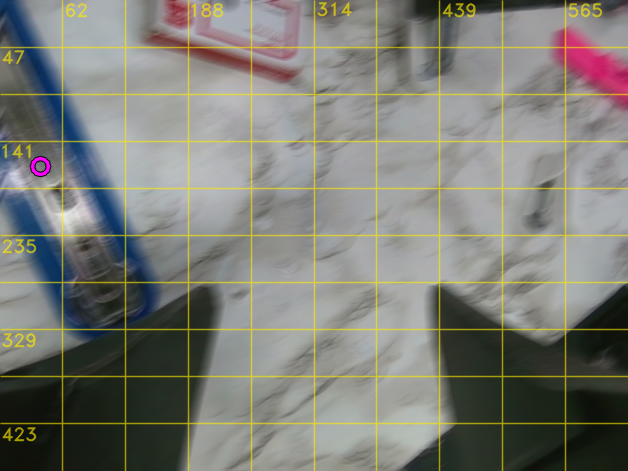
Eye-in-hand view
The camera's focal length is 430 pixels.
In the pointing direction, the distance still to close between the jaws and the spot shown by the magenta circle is 0.032 m.
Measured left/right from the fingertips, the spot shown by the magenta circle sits 0.097 m left.
